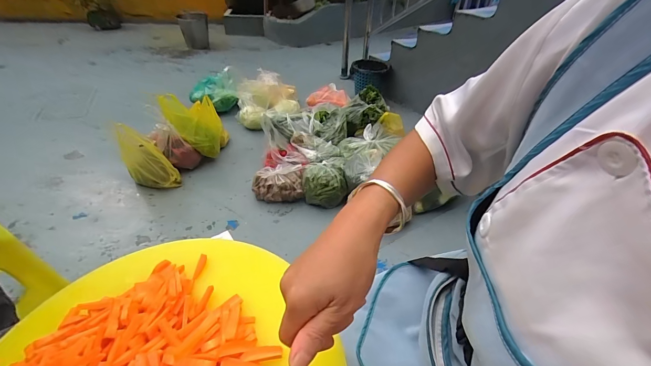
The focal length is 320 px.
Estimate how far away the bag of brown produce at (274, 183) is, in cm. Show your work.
Edges: (252, 183), (302, 183)
Actual size ~ 25.2 cm
Size in the image = 302 - 252 = 50 px
Depth = focal length * actual size / size in the image = 320 * 25.2 / 50 = 161.3 cm
